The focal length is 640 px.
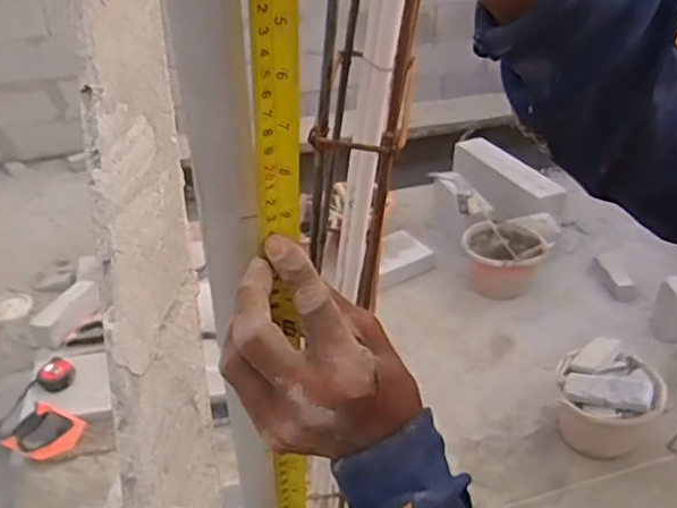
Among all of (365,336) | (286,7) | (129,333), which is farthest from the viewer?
(365,336)

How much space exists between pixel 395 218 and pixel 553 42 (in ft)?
8.648

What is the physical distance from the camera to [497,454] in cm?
183.8

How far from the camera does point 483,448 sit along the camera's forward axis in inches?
73.84

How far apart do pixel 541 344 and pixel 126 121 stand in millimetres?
2272

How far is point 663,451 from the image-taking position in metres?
1.792

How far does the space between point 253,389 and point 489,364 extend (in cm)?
198.5

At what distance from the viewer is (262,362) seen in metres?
0.315

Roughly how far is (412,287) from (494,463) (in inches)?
33.57

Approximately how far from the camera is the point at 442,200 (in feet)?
9.532

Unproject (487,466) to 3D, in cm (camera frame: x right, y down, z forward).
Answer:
(42.4, 60.8, 181.9)

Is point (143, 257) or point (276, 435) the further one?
point (276, 435)

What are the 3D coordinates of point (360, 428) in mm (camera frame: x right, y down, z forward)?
(11, 91, 333)

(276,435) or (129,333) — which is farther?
(276,435)

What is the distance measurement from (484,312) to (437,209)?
0.698m

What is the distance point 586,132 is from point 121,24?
23.8 cm

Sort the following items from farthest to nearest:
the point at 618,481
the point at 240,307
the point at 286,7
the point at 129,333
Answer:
the point at 618,481 > the point at 240,307 > the point at 286,7 > the point at 129,333

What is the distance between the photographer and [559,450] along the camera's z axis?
5.855 ft

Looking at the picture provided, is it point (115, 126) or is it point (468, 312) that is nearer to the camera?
point (115, 126)

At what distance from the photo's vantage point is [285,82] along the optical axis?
306 millimetres

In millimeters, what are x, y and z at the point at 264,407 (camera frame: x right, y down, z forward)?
(-38, 79, 328)

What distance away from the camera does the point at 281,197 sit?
0.340m

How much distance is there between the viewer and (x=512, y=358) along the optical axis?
2.210 metres
